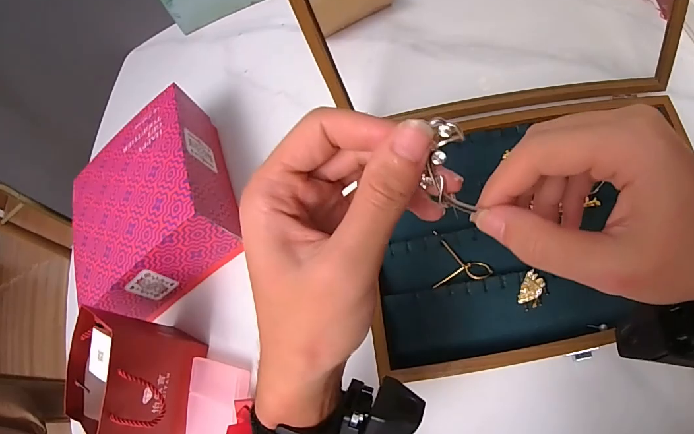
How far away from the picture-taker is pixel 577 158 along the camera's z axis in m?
0.13

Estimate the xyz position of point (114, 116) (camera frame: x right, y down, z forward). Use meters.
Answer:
(-0.499, -0.215, 0.730)

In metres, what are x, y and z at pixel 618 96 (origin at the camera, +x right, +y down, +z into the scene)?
(0.279, -0.141, 0.351)

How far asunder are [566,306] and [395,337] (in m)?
0.16

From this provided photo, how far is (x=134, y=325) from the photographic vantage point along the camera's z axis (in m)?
0.47

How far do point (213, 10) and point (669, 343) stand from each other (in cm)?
82.8

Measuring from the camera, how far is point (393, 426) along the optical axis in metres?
0.21

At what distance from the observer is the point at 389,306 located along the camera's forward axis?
36.5cm

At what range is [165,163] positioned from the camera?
1.385 feet

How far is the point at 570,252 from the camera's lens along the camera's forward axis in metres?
0.14

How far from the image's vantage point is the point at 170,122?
0.45 meters

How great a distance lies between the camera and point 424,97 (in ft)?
1.53

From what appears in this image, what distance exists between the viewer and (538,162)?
14.4cm

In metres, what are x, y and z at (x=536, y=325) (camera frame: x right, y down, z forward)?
(0.166, 0.096, 0.321)
